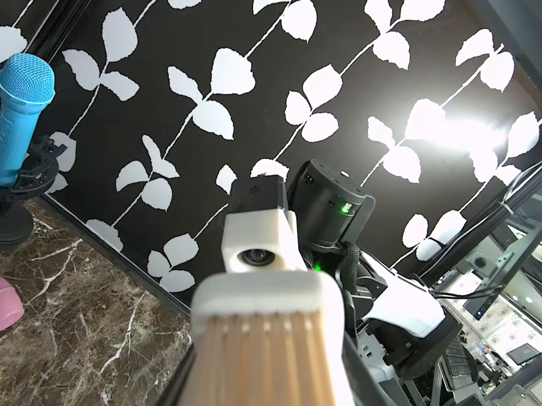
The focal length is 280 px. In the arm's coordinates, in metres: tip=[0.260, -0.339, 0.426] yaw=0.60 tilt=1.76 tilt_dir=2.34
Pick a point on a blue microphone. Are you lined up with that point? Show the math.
Blue microphone: pixel (27, 73)
Going straight down, the gripper lands: below the image
Gap right in the image ≈ -0.271 m
Gap up in the image ≈ 0.234 m
Image right, in the arm's axes = (cos(yaw), sin(yaw)) = (cos(0.60), sin(0.60)) = (0.825, 0.565)
Image up, in the arm's axes = (-sin(yaw), cos(yaw)) = (-0.565, 0.825)
Move = gap right × image right + gap up × image up = -0.271 × (0.825, 0.565) + 0.234 × (-0.565, 0.825) = (-0.356, 0.040) m
Target = tip + move = (0.260, -0.339) + (-0.356, 0.040) = (-0.096, -0.299) m
Length of the move = √((-0.356)² + 0.040²) = 0.358 m
Lined up (within 0.02 m)? 0.358 ≥ 0.02, so no
